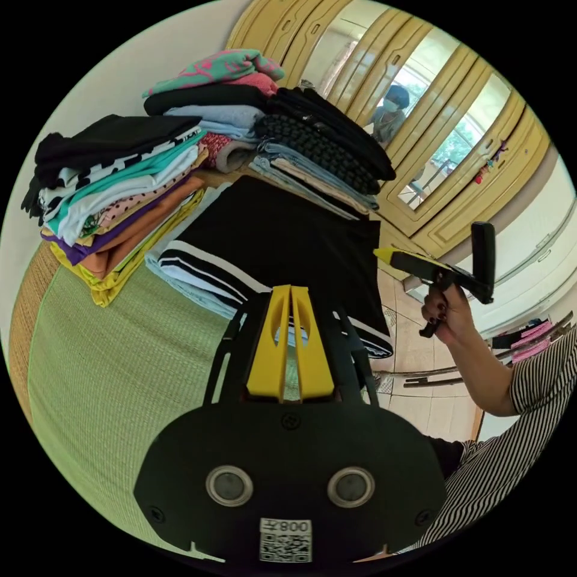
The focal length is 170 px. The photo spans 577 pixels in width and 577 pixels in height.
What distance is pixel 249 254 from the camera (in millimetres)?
262

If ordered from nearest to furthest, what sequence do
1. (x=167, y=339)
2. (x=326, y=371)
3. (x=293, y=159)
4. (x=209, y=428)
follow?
(x=209, y=428) → (x=326, y=371) → (x=167, y=339) → (x=293, y=159)

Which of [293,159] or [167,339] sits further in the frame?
[293,159]

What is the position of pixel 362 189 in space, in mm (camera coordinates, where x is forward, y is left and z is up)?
(440, -225, 326)

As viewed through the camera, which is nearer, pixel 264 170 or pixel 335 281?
pixel 335 281

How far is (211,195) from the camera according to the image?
1.205 ft

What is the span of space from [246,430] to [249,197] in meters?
0.383

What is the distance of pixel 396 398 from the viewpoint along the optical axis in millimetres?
1002

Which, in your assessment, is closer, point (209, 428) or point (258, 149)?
point (209, 428)

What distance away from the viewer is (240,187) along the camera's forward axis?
0.332 meters

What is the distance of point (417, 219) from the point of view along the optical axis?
3.011 ft

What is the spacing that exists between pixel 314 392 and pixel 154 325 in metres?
0.318

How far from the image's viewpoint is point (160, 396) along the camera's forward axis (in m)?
0.203

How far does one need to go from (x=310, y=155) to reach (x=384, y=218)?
2.822 ft

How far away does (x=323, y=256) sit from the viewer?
0.326 m

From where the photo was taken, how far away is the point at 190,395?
8.73 inches

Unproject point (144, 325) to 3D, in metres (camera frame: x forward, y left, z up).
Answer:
(0.238, 0.269, -0.057)

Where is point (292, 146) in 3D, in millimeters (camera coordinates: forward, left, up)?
(406, -6, 460)

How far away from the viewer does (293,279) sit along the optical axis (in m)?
0.276

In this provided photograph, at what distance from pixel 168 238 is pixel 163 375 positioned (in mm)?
240

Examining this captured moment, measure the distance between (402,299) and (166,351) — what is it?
1.769 meters

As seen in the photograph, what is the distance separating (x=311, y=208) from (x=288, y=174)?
0.230 meters

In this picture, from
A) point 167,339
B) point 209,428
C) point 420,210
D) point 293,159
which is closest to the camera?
point 209,428
